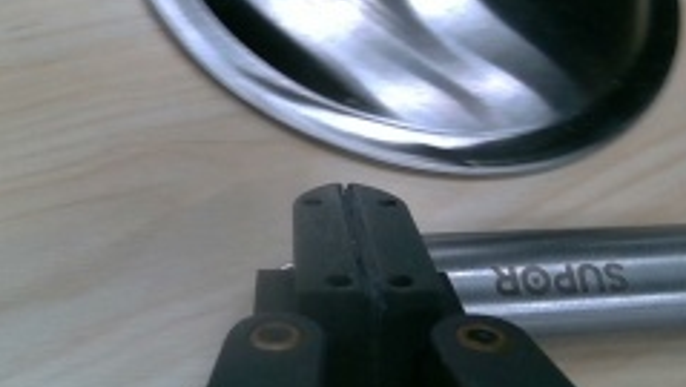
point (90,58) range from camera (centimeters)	12.9
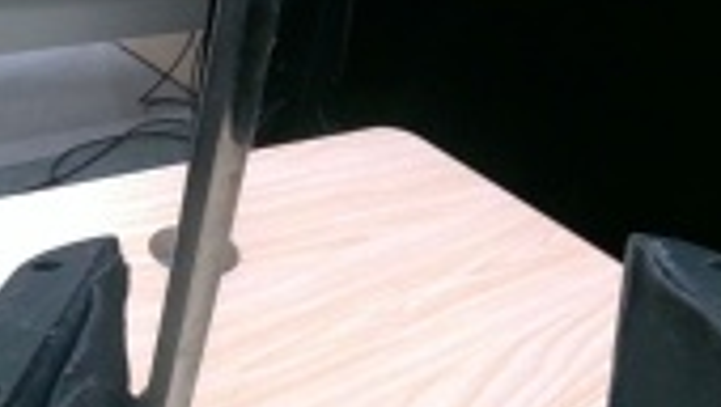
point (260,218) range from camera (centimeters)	53.8
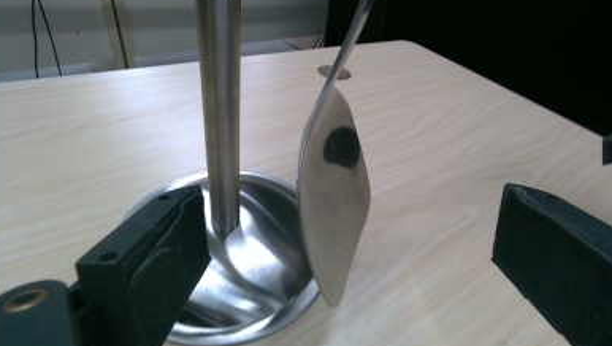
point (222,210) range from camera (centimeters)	21.6
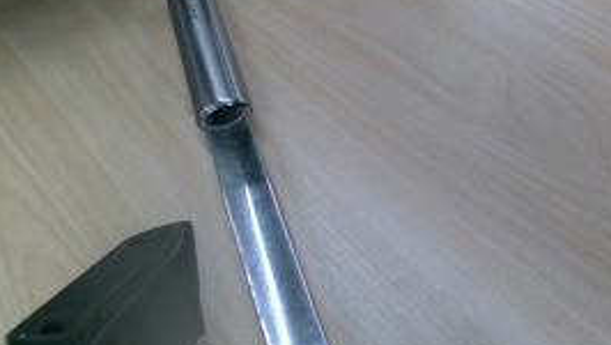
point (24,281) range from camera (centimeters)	18.5
